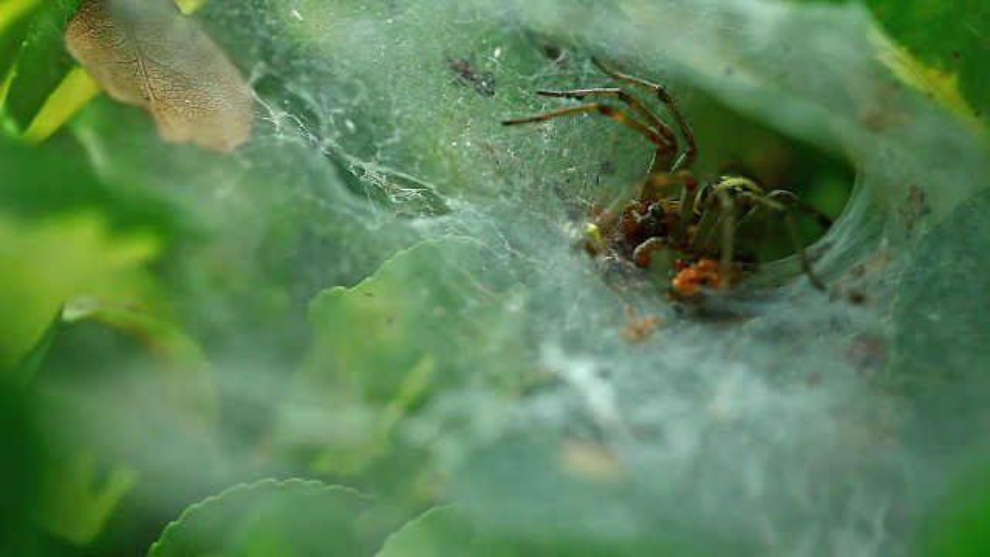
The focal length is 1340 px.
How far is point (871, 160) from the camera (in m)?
0.135
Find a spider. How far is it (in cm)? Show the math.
Position in the image: (695, 209)
Endpoints: (537, 92), (822, 287)
Apparent size = sqrt((822 - 537)**2 + (287 - 92)**2) = 345 px
True size ~ 3.6 cm
Depth = focal length * true size / apparent size = 1340 * 3.6 / 345 = 14.0 cm
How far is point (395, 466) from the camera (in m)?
0.120
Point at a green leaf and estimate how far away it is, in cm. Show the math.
Position in the image: (404, 348)
Endpoints: (283, 435), (503, 271)
Apparent size = sqrt((503 - 283)**2 + (435 - 271)**2) = 274 px
True size ~ 2.6 cm
Depth = focal length * true size / apparent size = 1340 * 2.6 / 274 = 12.7 cm
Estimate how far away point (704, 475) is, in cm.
11.5
